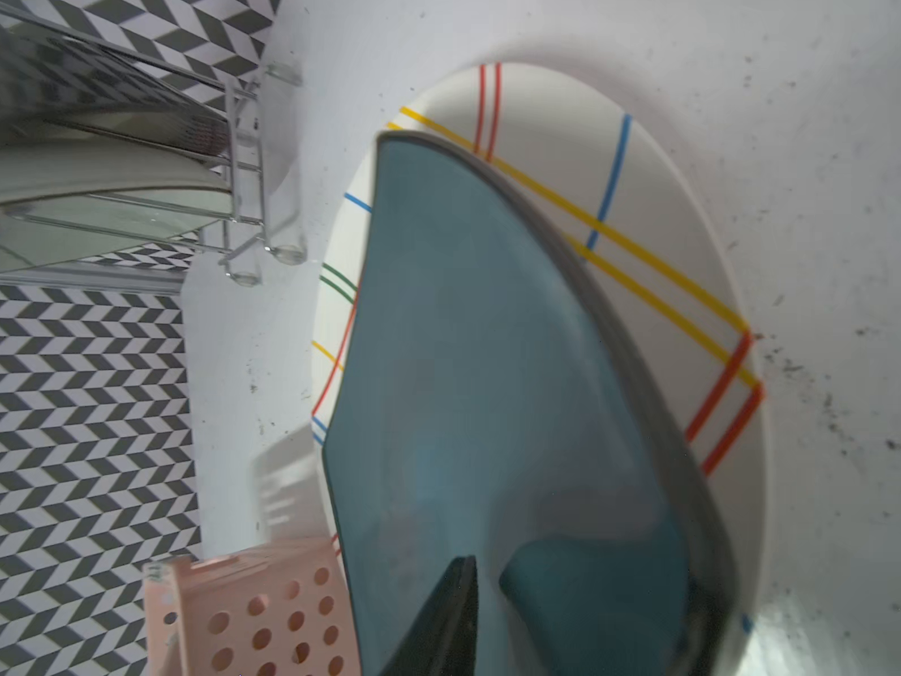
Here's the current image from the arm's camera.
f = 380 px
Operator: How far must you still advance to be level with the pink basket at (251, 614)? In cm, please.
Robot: About 4.9 centimeters.
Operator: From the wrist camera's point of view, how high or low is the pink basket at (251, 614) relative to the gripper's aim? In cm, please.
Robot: Down by 10.5 centimeters.
